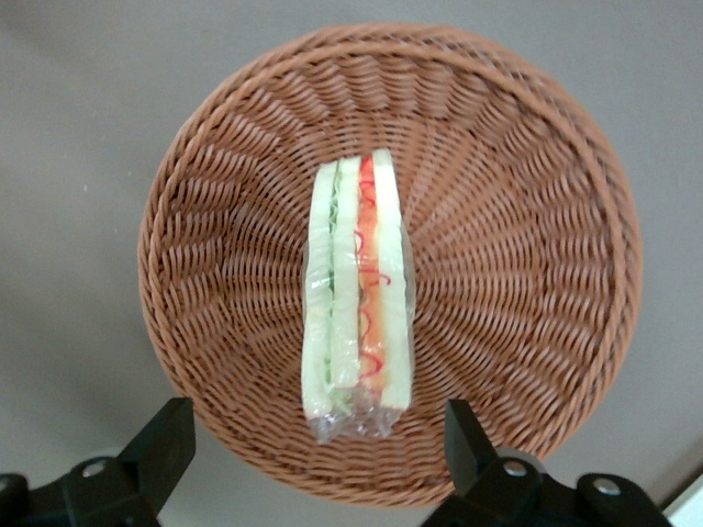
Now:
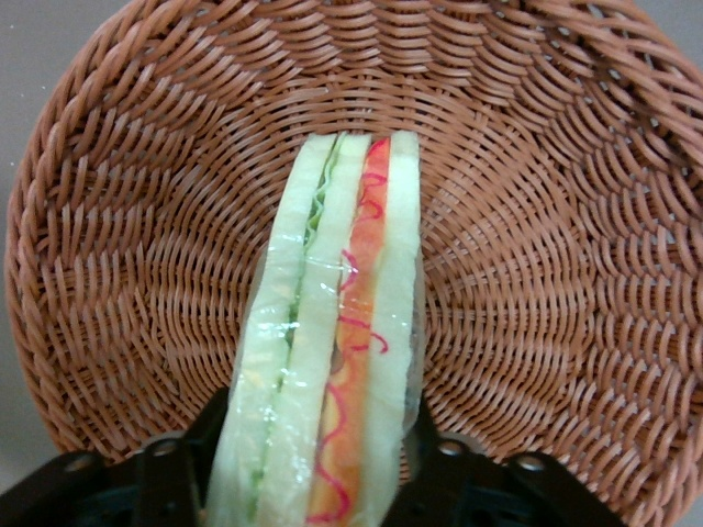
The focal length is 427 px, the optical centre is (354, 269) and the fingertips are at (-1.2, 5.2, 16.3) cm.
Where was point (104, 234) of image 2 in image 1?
[195, 262]
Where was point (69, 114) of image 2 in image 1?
[169, 186]
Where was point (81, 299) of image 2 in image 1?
[188, 309]
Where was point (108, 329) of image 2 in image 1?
[208, 329]
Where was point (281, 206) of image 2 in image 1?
[311, 213]
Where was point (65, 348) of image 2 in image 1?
[185, 344]
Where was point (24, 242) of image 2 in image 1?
[152, 275]
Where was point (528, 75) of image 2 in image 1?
[453, 96]
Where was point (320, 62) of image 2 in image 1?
[315, 116]
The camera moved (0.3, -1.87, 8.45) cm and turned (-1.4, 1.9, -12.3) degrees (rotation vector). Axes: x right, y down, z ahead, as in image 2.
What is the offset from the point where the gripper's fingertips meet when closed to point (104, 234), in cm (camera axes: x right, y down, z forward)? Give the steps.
Same point in image 1: (195, 262)
Lens distortion: small
Without the rotation = (195, 262) rotated by (1.4, -1.9, 12.3) degrees = (185, 216)
Parallax in x = 185 - 104 = 81 px
Pixels from centre = 185 - 354 = -169 px
Depth = (focal length × move right - pixels from centre × move ahead) / parallax = (427 × 0.3 - (-169) × 8.45) / 81 = (128.1 - (-1428.05)) / 81 = 1556.15 / 81 = 19.2 cm
Right of the camera = (x - centre x) × depth / focal length = (104 - 354) × 19.2 / 427 = -11.2 cm
Down from the camera = (y - centre y) × depth / focal length = (234 - 269) × 19.2 / 427 = -1.6 cm
Offset = (right, down, depth) - fingertips = (-11.2, -1.6, 19.2) - (-1.2, 5.2, 16.3) = (-10.0, -6.8, 2.9) cm
Would the fingertips close on that exact spot? no
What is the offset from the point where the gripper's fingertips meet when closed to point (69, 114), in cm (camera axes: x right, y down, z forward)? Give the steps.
Same point in image 1: (169, 186)
Lens distortion: small
Without the rotation = (169, 186) rotated by (1.4, -1.9, 12.3) degrees = (174, 134)
Parallax in x = 174 - 69 = 105 px
Pixels from centre = 174 - 354 = -180 px
Depth = (focal length × move right - pixels from centre × move ahead) / parallax = (427 × 0.3 - (-180) × 8.45) / 105 = (128.1 - (-1521)) / 105 = 1649.1 / 105 = 15.7 cm
Right of the camera = (x - centre x) × depth / focal length = (69 - 354) × 15.7 / 427 = -10.5 cm
Down from the camera = (y - centre y) × depth / focal length = (114 - 269) × 15.7 / 427 = -5.7 cm
Offset = (right, down, depth) - fingertips = (-10.5, -5.7, 15.7) - (-1.2, 5.2, 16.3) = (-9.3, -10.9, -0.6) cm
Would the fingertips close on that exact spot? no
